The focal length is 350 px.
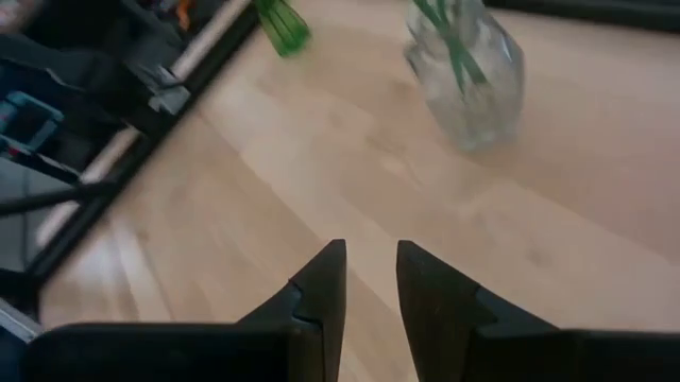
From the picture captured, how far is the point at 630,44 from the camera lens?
0.883 feet

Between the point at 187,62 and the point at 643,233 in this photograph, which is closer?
the point at 643,233

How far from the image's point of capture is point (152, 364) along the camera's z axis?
3.5cm

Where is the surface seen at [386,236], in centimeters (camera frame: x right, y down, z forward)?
(3.9, 3.8, 30.7)

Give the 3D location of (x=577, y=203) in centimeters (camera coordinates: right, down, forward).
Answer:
(16.7, 0.7, 24.1)

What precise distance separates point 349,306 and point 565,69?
0.897 feet

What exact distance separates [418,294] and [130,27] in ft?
11.888

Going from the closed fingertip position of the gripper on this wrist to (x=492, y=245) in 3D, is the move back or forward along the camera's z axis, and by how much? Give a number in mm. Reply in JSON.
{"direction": "forward", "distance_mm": 149}

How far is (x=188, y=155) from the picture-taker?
54.7cm

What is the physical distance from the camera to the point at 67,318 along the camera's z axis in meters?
0.522

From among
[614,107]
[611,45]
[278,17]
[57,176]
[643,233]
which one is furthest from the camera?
[57,176]

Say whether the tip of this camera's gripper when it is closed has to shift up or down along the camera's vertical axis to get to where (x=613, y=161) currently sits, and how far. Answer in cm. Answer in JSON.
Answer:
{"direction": "up", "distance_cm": 4.1}

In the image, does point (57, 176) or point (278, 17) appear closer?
point (278, 17)

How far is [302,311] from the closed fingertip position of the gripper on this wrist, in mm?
51

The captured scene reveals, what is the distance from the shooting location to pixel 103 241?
0.568 metres

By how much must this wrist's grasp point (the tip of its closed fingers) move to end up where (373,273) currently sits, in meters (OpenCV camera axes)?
(0.017, 0.051, 0.189)

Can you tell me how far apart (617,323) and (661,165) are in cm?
11.0

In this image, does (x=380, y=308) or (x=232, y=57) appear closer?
(x=380, y=308)

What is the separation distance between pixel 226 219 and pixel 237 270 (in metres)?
0.077

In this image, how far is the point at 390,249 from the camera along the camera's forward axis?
30.0 centimetres

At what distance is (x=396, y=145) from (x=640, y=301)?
0.219 meters

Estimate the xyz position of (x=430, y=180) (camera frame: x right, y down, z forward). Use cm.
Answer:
(8.0, -1.1, 30.8)

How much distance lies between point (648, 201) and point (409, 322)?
22.5cm

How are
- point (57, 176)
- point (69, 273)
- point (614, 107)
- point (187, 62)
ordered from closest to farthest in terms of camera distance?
point (614, 107), point (69, 273), point (187, 62), point (57, 176)

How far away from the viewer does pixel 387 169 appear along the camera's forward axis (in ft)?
1.111

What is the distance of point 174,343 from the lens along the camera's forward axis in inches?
1.35

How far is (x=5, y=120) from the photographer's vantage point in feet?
6.644
